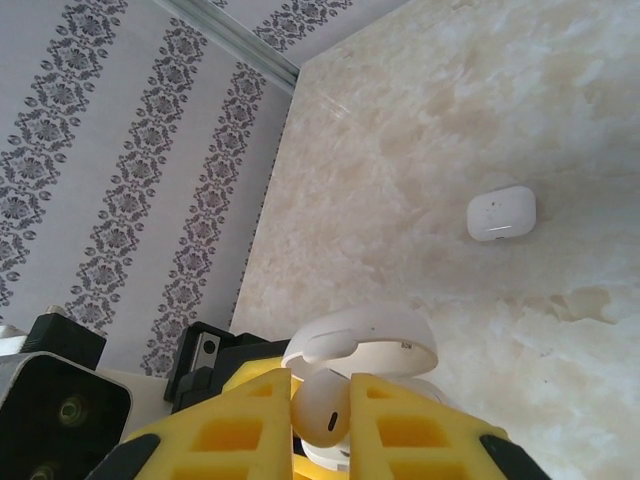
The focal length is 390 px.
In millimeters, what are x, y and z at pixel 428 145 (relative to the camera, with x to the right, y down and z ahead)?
(126, -115, 459)

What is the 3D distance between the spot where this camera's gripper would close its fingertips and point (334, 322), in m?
0.019

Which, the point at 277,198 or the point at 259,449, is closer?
the point at 259,449

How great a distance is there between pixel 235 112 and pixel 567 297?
0.649m

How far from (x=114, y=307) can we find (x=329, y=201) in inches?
14.91

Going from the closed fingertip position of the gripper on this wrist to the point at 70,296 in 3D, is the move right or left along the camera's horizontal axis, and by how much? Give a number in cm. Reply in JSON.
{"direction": "left", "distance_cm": 37.2}

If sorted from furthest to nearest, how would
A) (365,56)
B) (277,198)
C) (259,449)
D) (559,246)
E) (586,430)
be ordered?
(277,198)
(365,56)
(559,246)
(586,430)
(259,449)

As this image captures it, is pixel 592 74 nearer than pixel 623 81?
No

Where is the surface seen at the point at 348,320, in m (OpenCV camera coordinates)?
(0.007, 0.020, 0.103)

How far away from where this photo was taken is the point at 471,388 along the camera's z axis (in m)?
0.335

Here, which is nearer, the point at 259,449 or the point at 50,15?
the point at 259,449

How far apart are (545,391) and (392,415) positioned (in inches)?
11.15

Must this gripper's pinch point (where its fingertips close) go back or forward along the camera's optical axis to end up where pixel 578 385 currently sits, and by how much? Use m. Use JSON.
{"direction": "forward", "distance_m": 0.185}

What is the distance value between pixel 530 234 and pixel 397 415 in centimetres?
31.8

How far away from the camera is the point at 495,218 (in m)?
0.345

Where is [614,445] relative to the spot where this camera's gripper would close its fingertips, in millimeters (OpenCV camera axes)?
(192, 96, 161)

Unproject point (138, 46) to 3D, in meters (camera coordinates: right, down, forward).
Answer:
(-0.301, -0.328, 0.645)

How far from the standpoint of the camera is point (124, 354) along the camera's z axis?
0.627 meters

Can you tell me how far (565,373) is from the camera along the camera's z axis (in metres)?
0.287

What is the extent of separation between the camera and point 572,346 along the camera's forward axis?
28.9 centimetres

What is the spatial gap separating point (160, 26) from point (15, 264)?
44.7 centimetres

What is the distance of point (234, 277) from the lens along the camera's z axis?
75.0cm

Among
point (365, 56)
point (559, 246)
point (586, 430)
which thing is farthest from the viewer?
point (365, 56)

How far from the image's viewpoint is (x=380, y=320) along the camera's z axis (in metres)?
0.100

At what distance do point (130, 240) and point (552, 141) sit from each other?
596mm

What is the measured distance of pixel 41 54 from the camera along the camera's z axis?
0.561 m

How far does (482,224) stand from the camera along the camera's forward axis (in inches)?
13.95
